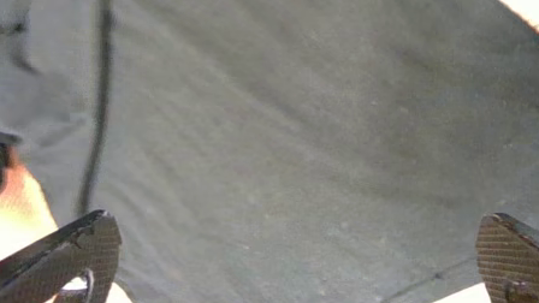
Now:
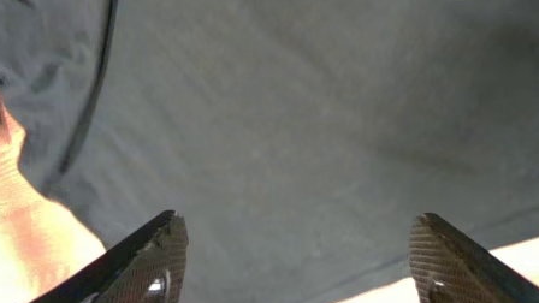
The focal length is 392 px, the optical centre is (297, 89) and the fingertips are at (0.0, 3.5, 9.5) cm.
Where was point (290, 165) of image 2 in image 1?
[284, 208]
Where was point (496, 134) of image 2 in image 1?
[469, 167]
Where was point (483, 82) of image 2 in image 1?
[447, 119]
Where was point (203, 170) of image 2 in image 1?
[208, 217]
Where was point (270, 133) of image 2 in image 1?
[262, 180]
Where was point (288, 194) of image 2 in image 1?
[286, 235]
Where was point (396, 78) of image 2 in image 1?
[367, 122]
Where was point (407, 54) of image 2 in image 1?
[373, 99]
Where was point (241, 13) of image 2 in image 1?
[219, 72]
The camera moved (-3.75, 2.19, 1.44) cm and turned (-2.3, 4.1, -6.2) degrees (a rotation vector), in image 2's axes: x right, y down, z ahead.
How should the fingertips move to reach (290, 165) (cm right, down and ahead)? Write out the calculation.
Match in image 1: (284, 208)
Lens distortion: small
Corrected for the turn = (284, 208) rotated by (2.3, -4.1, 6.2) degrees = (244, 188)
Disparity in x = 244 − 290 = -46 px
Pixels from centre = 244 − 297 = -53 px
Depth = (focal length × move right − pixels from centre × move ahead) ÷ disparity = (392 × (-3.75) − (-53) × 1.44) ÷ (-46) = (-1470 − (-76.32)) ÷ (-46) = -1393.68 ÷ (-46) = 30.3 cm
Right of the camera = (x − centre x) × depth ÷ focal length = (290 − 297) × 30.3 ÷ 392 = -0.5 cm
Down from the camera = (y − centre y) × depth ÷ focal length = (165 − 89) × 30.3 ÷ 392 = 5.9 cm
From the fingertips = (right, down, depth) − fingertips = (-0.5, 5.9, 30.3) − (0.0, 3.5, 9.5) = (-0.5, 2.4, 20.8) cm
Between the fingers? no
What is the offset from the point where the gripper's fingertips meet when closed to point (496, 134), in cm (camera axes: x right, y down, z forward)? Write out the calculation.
Match in image 1: (469, 167)
Lens distortion: small
Corrected for the turn = (469, 167) rotated by (2.3, -4.1, 6.2) degrees = (427, 165)
Disparity in x = 427 − 496 = -69 px
Pixels from centre = 427 − 297 = 130 px
Depth = (focal length × move right − pixels from centre × move ahead) ÷ disparity = (392 × (-3.75) − 130 × 1.44) ÷ (-69) = (-1470 − 187.2) ÷ (-69) = -1657.2 ÷ (-69) = 24.0 cm
Right of the camera ≈ 12.3 cm
Down from the camera ≈ 2.7 cm
From the fingertips = (right, down, depth) − fingertips = (12.3, 2.7, 24.0) − (0.0, 3.5, 9.5) = (12.3, -0.8, 14.5) cm
Between the fingers? no
